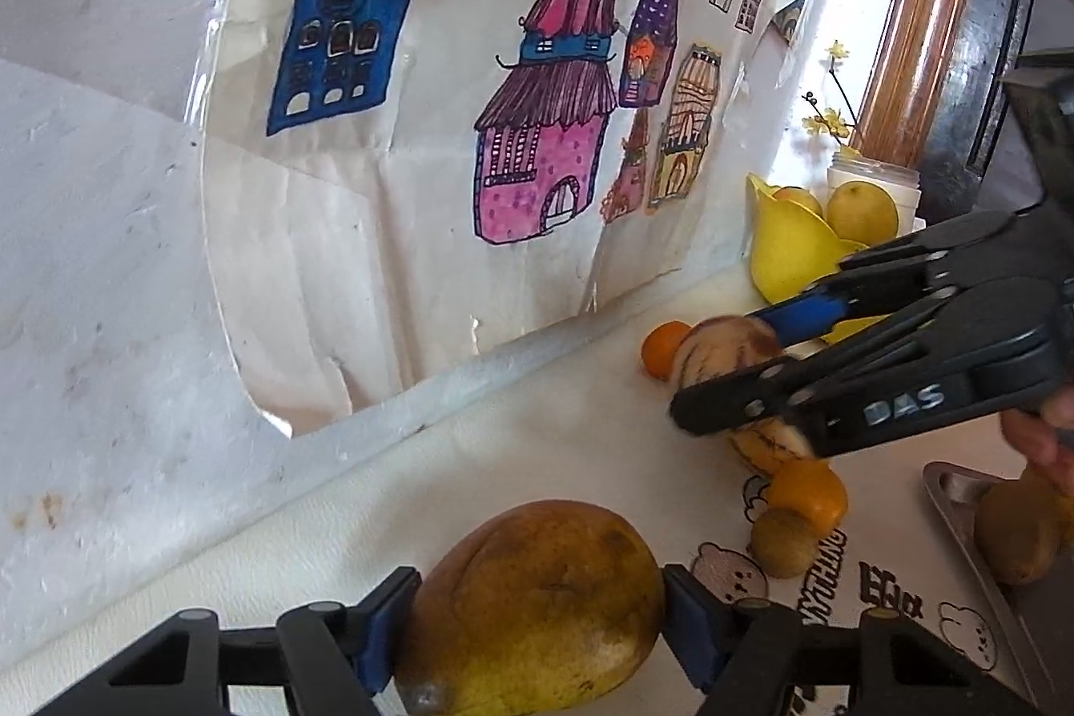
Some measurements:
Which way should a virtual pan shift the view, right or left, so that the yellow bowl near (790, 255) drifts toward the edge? left
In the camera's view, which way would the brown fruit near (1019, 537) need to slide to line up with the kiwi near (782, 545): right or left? left
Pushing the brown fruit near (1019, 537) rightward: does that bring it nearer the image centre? no
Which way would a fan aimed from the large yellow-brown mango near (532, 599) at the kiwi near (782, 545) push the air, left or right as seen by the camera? right
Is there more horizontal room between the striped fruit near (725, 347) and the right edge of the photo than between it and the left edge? no
